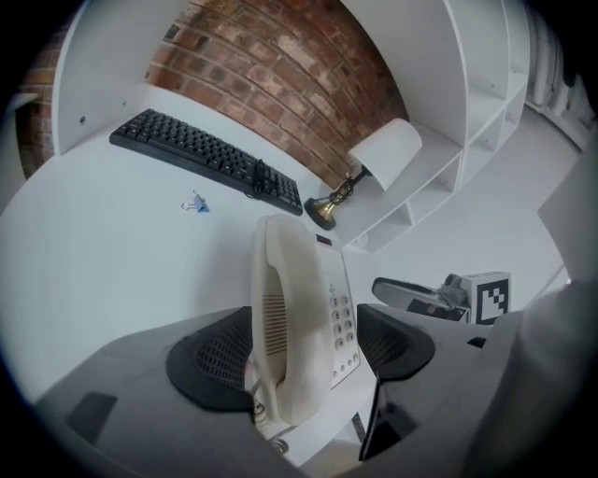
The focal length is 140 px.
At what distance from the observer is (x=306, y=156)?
485 millimetres

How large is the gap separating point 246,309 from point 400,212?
72.6 cm

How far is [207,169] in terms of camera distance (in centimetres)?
21.1

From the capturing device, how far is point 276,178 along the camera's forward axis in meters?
0.347

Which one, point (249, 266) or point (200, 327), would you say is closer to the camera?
point (200, 327)

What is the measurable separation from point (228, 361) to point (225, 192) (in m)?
0.257

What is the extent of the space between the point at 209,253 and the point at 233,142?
0.296m

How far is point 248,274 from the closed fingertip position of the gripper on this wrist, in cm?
11.3

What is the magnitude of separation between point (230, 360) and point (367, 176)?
558 mm

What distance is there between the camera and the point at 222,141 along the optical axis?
264 mm

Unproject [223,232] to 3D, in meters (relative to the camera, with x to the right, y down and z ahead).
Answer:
(-0.115, -0.009, 0.192)

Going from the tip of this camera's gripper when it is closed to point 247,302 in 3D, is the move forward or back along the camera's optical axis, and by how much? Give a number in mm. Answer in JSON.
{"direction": "forward", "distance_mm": 53}

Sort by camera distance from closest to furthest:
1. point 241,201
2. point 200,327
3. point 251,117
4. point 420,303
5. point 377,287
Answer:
1. point 200,327
2. point 420,303
3. point 377,287
4. point 241,201
5. point 251,117

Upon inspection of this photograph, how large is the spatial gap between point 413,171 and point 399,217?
0.285m

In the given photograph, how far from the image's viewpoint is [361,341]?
77mm

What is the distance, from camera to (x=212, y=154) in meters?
0.224

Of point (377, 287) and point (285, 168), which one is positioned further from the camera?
point (285, 168)

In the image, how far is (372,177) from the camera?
17.43 inches

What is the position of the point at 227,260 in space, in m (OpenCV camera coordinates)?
(-0.099, 0.029, 0.173)

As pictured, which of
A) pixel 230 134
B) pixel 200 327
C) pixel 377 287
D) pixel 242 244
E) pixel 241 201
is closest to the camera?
pixel 200 327

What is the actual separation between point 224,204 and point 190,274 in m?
0.132

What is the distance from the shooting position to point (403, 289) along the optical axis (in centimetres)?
15.3

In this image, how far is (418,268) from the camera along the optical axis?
0.697 metres

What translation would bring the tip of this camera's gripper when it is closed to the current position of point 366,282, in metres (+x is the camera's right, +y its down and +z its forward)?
(0.226, 0.105, 0.369)

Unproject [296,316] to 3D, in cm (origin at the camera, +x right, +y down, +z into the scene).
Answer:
(-0.4, 5.9, 10.0)

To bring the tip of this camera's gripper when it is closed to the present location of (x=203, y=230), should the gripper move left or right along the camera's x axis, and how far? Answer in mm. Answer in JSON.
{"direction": "left", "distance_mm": 142}
